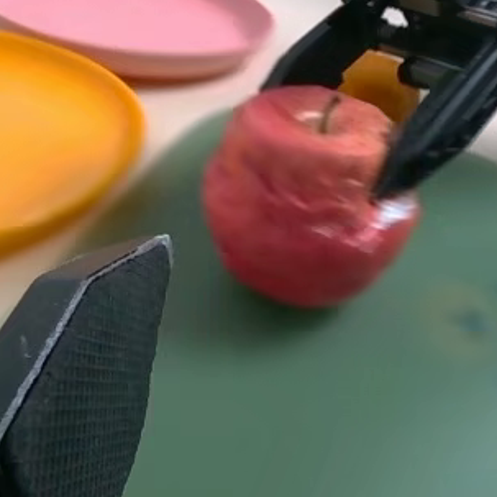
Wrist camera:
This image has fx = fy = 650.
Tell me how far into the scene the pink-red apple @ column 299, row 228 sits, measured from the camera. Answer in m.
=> 0.22m
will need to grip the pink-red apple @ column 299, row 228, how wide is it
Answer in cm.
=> 8cm
